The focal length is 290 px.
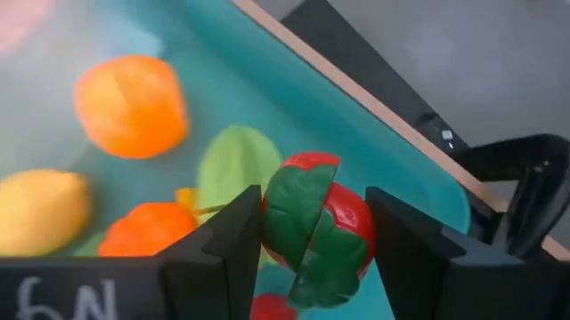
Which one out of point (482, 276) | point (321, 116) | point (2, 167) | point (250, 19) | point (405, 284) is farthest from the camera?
point (2, 167)

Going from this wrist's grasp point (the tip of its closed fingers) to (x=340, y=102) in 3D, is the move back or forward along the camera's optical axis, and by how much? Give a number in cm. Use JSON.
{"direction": "forward", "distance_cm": 2.1}

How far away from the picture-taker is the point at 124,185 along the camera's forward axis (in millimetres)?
177

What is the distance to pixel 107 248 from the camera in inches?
5.62

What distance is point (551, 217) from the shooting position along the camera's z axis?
0.502 feet

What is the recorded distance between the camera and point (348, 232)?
84 millimetres

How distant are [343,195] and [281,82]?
8.0 cm

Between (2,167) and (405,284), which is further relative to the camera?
(2,167)

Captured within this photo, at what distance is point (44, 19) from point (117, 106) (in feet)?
0.380

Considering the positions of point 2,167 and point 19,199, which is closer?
point 19,199

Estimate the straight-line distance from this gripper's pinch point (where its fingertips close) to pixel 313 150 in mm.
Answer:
75

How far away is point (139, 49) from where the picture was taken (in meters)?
0.181

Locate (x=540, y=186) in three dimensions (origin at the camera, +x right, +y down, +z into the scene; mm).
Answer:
(145, 16, 160)

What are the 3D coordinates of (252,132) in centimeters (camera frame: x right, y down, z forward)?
(-1.7, -1.3, 15.3)

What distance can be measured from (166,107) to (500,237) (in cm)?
19.6

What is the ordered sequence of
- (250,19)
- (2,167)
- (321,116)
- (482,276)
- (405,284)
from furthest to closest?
(2,167) > (321,116) > (250,19) > (405,284) > (482,276)

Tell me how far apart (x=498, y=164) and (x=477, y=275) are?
17.4 cm

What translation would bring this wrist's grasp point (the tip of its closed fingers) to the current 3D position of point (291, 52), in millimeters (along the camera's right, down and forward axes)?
(-7, -64, 17)

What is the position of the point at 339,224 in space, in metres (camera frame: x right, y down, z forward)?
(0.016, 0.020, 0.084)

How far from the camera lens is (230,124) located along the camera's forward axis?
0.183 m

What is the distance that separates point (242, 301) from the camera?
78mm

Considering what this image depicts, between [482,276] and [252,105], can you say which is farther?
[252,105]

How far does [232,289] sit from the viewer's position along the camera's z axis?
2.63 inches

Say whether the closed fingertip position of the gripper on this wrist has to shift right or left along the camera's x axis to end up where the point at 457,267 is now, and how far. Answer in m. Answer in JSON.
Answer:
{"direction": "right", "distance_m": 0.024}

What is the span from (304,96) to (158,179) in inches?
4.05

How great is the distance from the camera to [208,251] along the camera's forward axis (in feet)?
0.200
